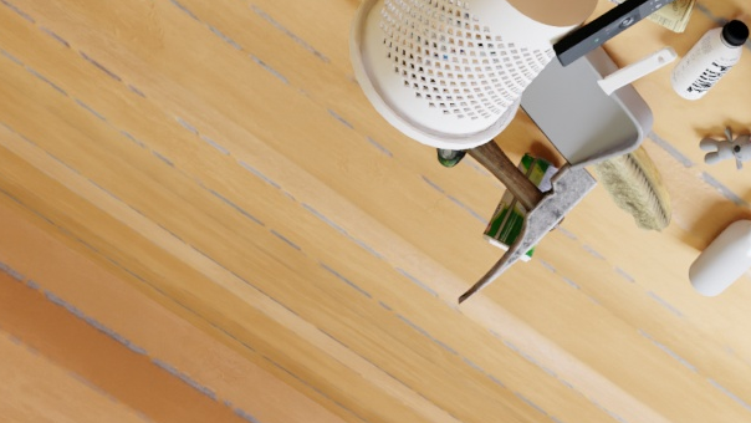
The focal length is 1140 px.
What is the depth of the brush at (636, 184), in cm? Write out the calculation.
Edges: (616, 156), (658, 231)
Physical size parallel to the image plane ≈ 10.2 cm
Size in the image = √((658 − 616)² + (231 − 156)²) = 86 px
Distance = focal length × physical size / size in the image = 1140 × 10.2 / 86 = 135.2 cm
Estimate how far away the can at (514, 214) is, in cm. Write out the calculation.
Edges: (547, 161), (503, 249)
Physical size parallel to the image plane ≈ 12.3 cm
Size in the image = √((547 − 503)² + (249 − 161)²) = 98 px
Distance = focal length × physical size / size in the image = 1140 × 12.3 / 98 = 143.1 cm
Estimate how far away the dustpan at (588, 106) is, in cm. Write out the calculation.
Edges: (521, 109), (674, 55)
Physical size parallel to the image plane ≈ 17.2 cm
Size in the image = √((674 − 521)² + (109 − 55)²) = 162 px
Distance = focal length × physical size / size in the image = 1140 × 17.2 / 162 = 121.0 cm
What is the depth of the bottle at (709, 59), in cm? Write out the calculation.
Edges: (745, 23), (677, 95)
Physical size parallel to the image plane ≈ 9.6 cm
Size in the image = √((745 − 677)² + (95 − 23)²) = 99 px
Distance = focal length × physical size / size in the image = 1140 × 9.6 / 99 = 110.5 cm
